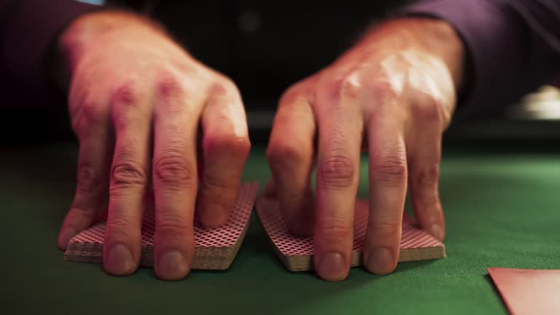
**What's the camera depth reading for the playing card near 205,238?
(A) 32.1cm (B) 20.6cm**
A

**Find the depth of point 154,252.
(A) 13.7cm (B) 30.2cm (C) 20.4cm**
B

**What is the depth value of point 387,203?
(A) 59.0cm (B) 31.3cm**
B

**Let me know the depth of point 187,184.
(A) 7.1cm (B) 31.5cm (C) 14.9cm**
B

